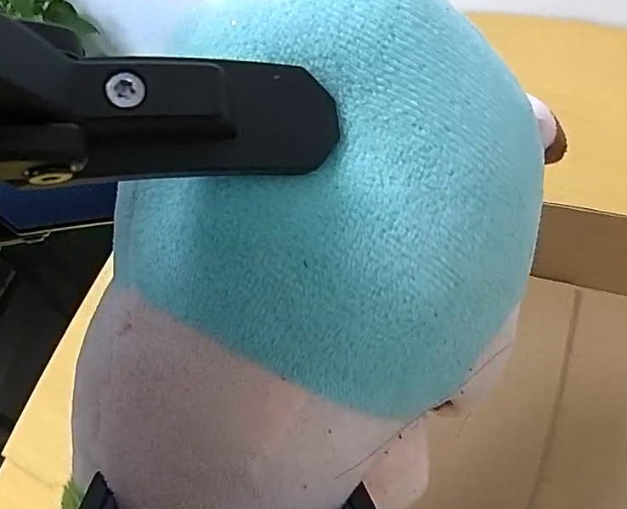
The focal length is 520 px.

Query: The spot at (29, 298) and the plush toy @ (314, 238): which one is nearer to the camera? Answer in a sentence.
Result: Of the plush toy @ (314, 238) and the spot at (29, 298), the one nearer the lens is the plush toy @ (314, 238).
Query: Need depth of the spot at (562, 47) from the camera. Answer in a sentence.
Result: Looking through the camera, the spot at (562, 47) is about 59.6 cm away.
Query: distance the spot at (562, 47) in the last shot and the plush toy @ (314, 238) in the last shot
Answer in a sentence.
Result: The spot at (562, 47) in the last shot and the plush toy @ (314, 238) in the last shot sit about 66.4 cm from each other.
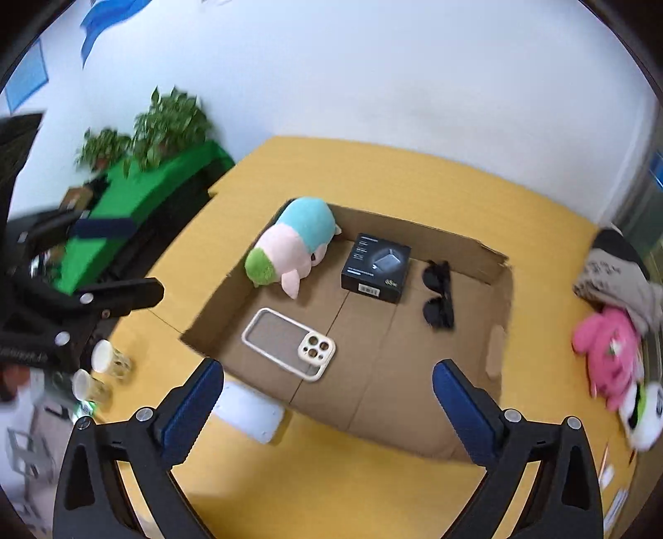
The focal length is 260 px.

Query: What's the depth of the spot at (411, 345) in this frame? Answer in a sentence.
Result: The distance from the camera to the spot at (411, 345) is 37.7 cm.
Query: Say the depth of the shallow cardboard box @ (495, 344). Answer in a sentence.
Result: The distance between the lens and the shallow cardboard box @ (495, 344) is 29.6 cm.
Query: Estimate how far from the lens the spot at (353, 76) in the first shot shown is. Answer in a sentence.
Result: The spot at (353, 76) in the first shot shown has a depth from the camera of 9.2 cm.
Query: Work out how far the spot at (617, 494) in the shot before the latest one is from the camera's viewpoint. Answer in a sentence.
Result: From the look of it, the spot at (617, 494) in the shot before the latest one is 28.0 cm from the camera.
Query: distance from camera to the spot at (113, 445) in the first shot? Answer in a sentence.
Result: The spot at (113, 445) in the first shot appears at a camera distance of 10.4 cm.
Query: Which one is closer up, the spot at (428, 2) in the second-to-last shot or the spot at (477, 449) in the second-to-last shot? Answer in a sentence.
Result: Of the spot at (428, 2) in the second-to-last shot and the spot at (477, 449) in the second-to-last shot, the shallower in depth is the spot at (428, 2) in the second-to-last shot.
